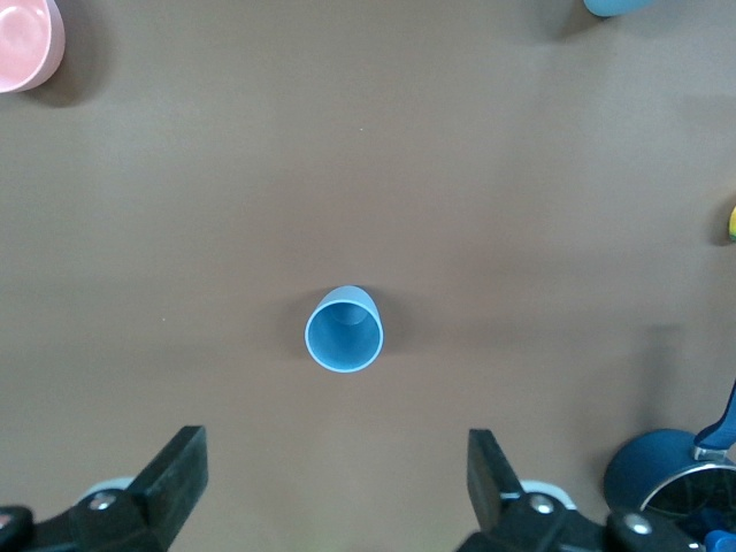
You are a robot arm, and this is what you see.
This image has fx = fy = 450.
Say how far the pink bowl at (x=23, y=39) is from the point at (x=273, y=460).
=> 573 millimeters.
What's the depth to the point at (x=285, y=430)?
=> 590 millimeters.
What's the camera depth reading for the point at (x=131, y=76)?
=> 489 millimeters.
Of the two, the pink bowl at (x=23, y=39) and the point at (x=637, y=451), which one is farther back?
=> The point at (x=637, y=451).
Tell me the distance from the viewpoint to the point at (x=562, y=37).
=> 479 millimeters.
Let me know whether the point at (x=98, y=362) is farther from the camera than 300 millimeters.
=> Yes.
